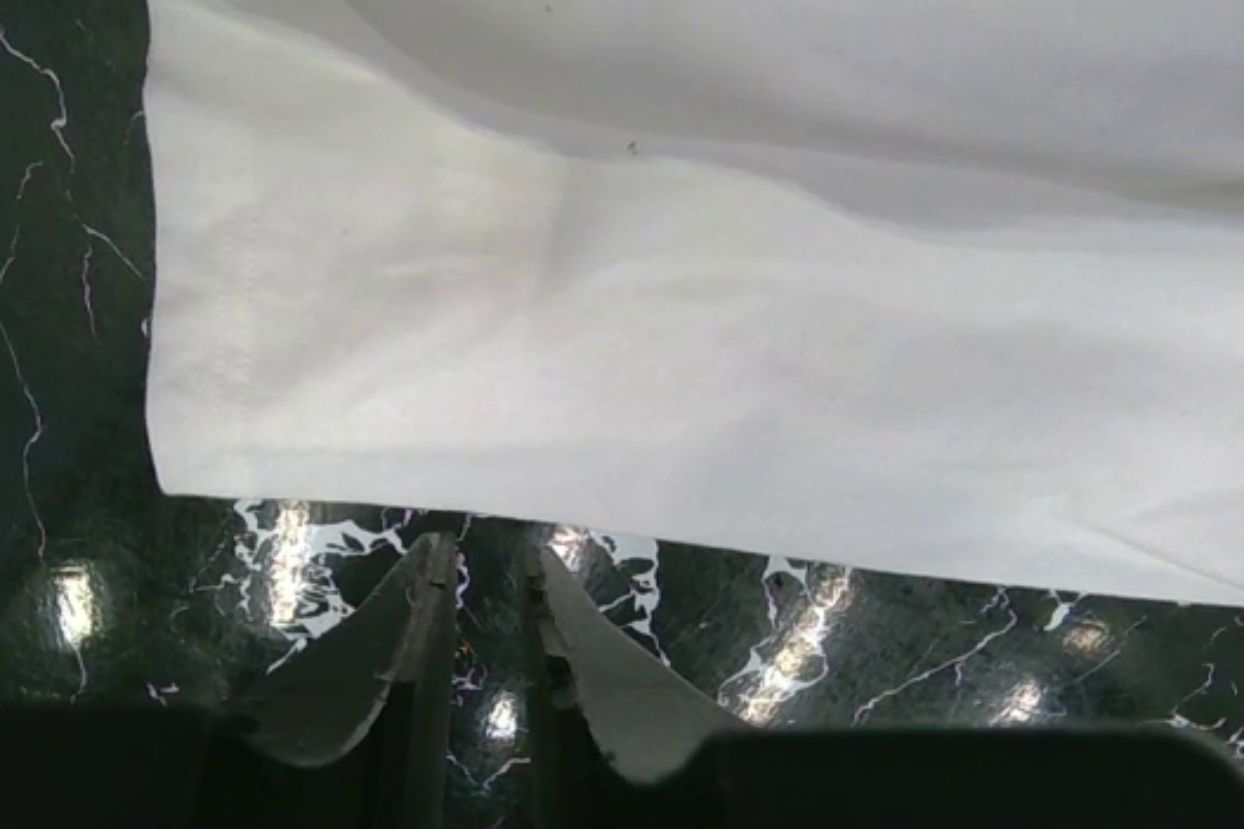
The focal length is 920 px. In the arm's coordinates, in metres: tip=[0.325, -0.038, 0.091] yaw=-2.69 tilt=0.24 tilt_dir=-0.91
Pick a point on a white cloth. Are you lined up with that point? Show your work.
White cloth: at (791, 211)
Where the gripper would land: (507, 348)
Offset right in the picture: about 0.056 m
Offset up in the picture: about 0.034 m
Picture right, in the arm's axes = (cos(yaw), sin(yaw)) = (cos(-2.69), sin(-2.69)) = (-0.900, -0.436)
Picture up, in the arm's axes = (-sin(yaw), cos(yaw)) = (0.436, -0.900)
Move = offset right * picture right + offset up * picture up = 0.056 * (-0.900, -0.436) + 0.034 * (0.436, -0.900) = (-0.036, -0.055) m
Target = tip + move = (0.325, -0.038) + (-0.036, -0.055) = (0.289, -0.093) m
Length of the move = sqrt((-0.036)^2 + (-0.055)^2) = 0.066 m
Lined up (within 0.02 m)? 0.066 >= 0.02, so no
